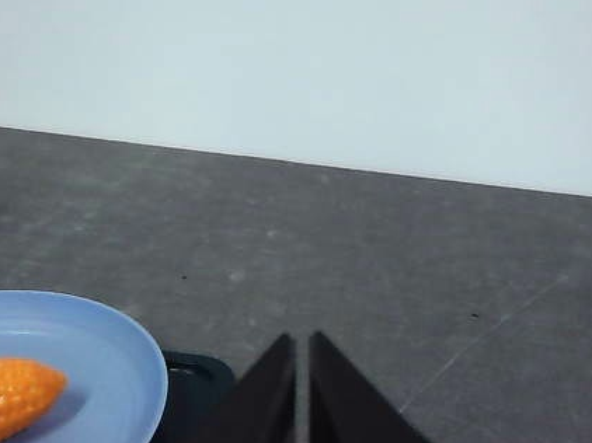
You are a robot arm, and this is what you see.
Subtracting the depth of the plate near (x=105, y=362) from that of the point at (x=82, y=23) gives 33.6 centimeters.
The point at (x=453, y=418) sits 38.3 centimeters from the camera.
The distance from the camera to the point at (x=305, y=390) is 39.4 centimeters.
The distance between the lens and the point at (x=502, y=2) is 65.2 centimeters.
The point at (x=110, y=247) is at a depth of 53.5 centimeters.
Taking the point at (x=371, y=425) as the reference, the point at (x=474, y=175) is farther away by 65.0 centimeters.
The segment joining the point at (x=474, y=175) and the plate near (x=105, y=362) has a length of 49.8 centimeters.
